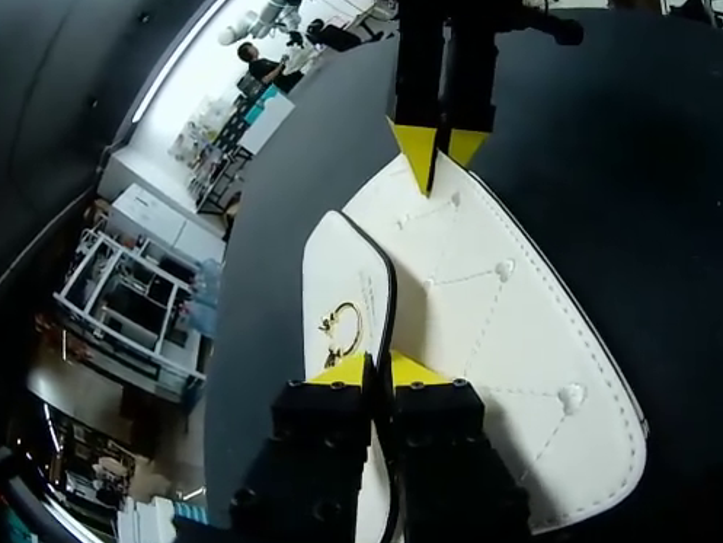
Q1. Estimate depth: the spot at pixel (x=179, y=287). Roughly is fine. Write numbers in words.
A1. three hundred fifty-two centimetres

Q2. How much further from the camera does the spot at pixel (x=269, y=275) appear to be than the white bag at (x=495, y=293)? Roughly is fine. Write numbers in words.
A2. thirty centimetres

Q3. What's farther from the viewpoint: the spot at pixel (x=168, y=369) or the spot at pixel (x=192, y=40)?
A3. the spot at pixel (x=192, y=40)

Q4. Say which is more distant from the camera: the spot at pixel (x=201, y=108) or the spot at pixel (x=425, y=390).
A4. the spot at pixel (x=201, y=108)

Q5. From the camera, how far is the spot at pixel (x=200, y=304)? Roughly is fine. Write numbers in words.
A5. three hundred six centimetres

Q6. What is the direct line distance between the spot at pixel (x=200, y=304) and the white bag at (x=495, y=293)? Roughly is fine. Write numbers in words.
A6. three hundred fifty centimetres

